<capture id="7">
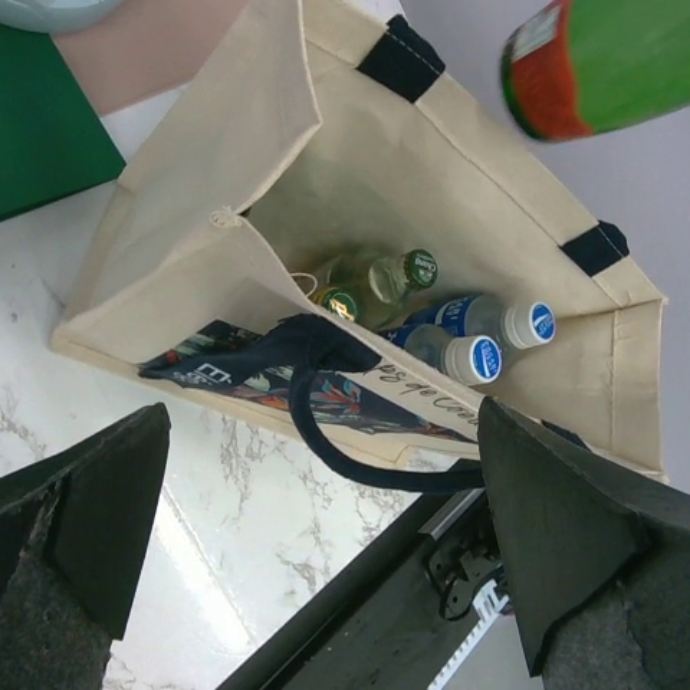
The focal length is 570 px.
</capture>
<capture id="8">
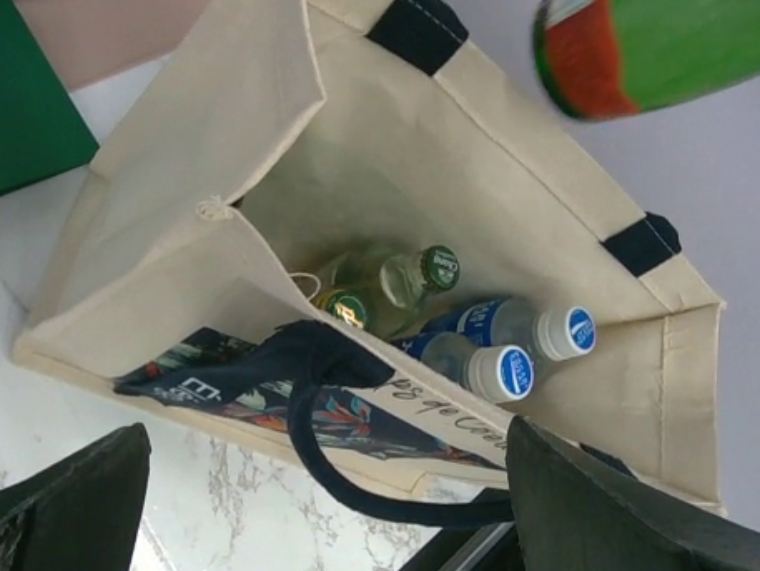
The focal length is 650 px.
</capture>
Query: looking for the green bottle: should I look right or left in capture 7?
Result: right
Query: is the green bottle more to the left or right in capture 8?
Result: right
